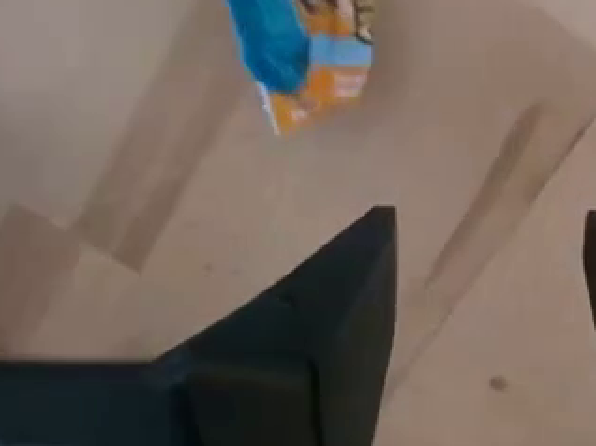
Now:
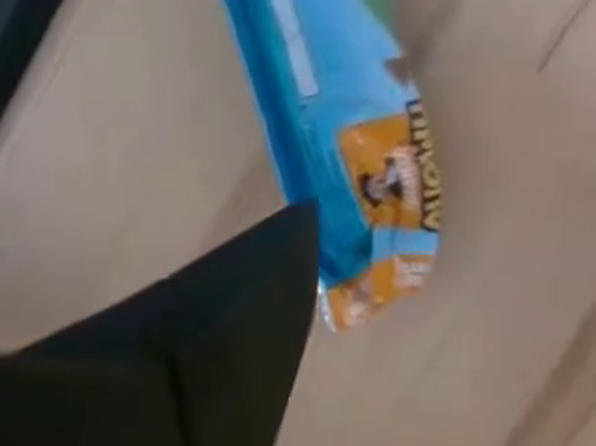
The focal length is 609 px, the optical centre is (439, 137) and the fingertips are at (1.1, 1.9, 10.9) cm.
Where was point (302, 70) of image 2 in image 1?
out of view
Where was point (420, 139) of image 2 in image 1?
out of view
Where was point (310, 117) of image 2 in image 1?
out of view
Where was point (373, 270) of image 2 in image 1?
[312, 80]
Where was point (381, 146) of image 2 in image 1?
out of view
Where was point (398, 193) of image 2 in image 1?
[332, 0]
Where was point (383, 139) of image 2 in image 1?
out of view
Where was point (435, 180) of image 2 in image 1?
out of view
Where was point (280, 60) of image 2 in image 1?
out of view
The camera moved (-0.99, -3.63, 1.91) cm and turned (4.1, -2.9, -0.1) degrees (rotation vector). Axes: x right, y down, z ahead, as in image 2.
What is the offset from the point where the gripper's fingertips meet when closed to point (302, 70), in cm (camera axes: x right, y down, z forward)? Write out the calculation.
In image 1: out of view, so can't triangulate
Estimated depth: about 13.3 cm
Right of the camera = (x - centre x) * depth / focal length = (302 - 439) * 13.3 / 609 = -3.0 cm
Down from the camera = (y - centre y) * depth / focal length = (70 - 137) * 13.3 / 609 = -1.5 cm
From the fingertips = (right, down, depth) - fingertips = (-3.0, -1.5, 13.3) - (1.1, 1.9, 10.9) = (-4.1, -3.4, 2.4) cm
Is that point where the fingertips would close? no
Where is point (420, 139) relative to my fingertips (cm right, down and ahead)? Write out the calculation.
In image 1: out of view, so can't triangulate
Estimated depth: about 14.1 cm
Right of the camera = (x - centre x) * depth / focal length = (420 - 439) * 14.1 / 609 = -0.4 cm
Down from the camera = (y - centre y) * depth / focal length = (139 - 137) * 14.1 / 609 = 0.0 cm
From the fingertips = (right, down, depth) - fingertips = (-0.4, 0.0, 14.1) - (1.1, 1.9, 10.9) = (-1.5, -1.9, 3.2) cm
Is that point where the fingertips would close? no
